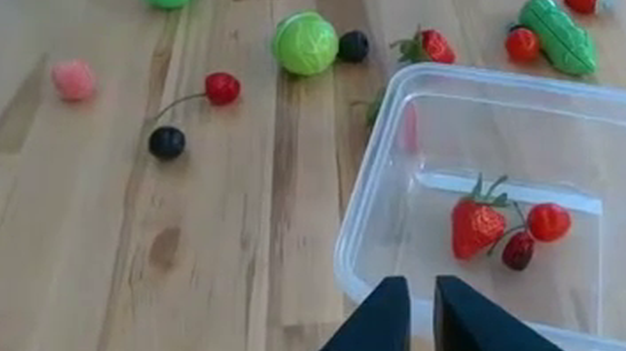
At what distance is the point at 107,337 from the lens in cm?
32.8

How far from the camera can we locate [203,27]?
49.9cm

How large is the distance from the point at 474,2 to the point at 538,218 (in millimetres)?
239

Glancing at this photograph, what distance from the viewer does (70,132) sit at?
0.434 meters

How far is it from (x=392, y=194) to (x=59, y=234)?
20.9 centimetres

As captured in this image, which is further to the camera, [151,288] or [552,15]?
[552,15]

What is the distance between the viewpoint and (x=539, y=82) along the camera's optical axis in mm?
331

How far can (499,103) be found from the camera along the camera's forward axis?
1.137 ft

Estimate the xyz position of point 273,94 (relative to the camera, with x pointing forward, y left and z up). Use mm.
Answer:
(438, 28, 59)

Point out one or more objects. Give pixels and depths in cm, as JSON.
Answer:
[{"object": "tupperware", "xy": [539, 84], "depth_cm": 33.1}, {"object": "strawberry", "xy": [477, 224], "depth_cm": 31.7}]

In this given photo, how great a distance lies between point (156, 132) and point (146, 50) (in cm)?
11.5

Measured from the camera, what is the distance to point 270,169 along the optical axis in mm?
393

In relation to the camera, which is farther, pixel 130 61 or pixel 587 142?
pixel 130 61

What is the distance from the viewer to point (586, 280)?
317mm

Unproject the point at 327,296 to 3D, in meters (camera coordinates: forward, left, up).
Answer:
(0.329, -0.009, -0.069)

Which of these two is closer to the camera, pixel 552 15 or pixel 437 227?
pixel 437 227

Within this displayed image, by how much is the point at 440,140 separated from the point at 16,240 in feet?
0.903

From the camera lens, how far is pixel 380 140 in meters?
0.315
